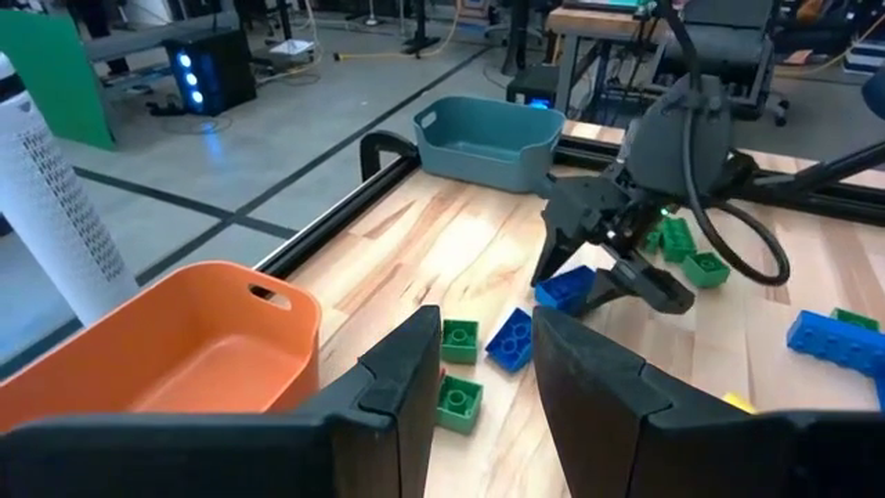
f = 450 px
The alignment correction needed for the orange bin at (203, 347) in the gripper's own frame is 23 cm to the left and 16 cm down.
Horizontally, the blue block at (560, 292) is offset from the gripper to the right.
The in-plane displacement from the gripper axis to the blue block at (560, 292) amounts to 10 cm to the right and 12 cm down.
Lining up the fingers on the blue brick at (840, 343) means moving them 33 cm to the right and 15 cm down.
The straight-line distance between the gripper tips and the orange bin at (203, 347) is 37 cm.
